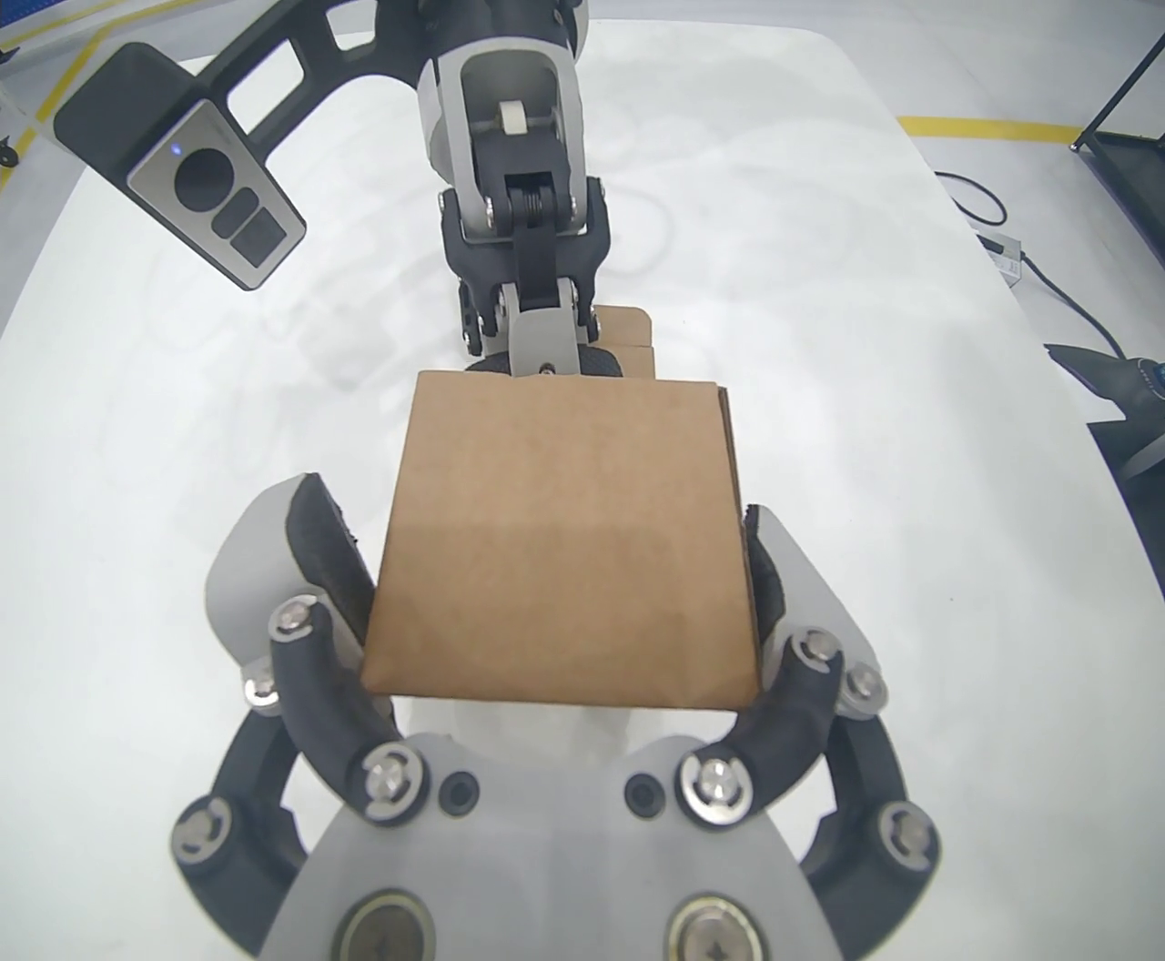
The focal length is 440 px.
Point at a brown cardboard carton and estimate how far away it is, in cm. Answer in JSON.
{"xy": [564, 549], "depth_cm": 9.7}
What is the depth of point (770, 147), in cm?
28.0
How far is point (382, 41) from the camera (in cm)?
13.3
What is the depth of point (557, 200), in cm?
11.1
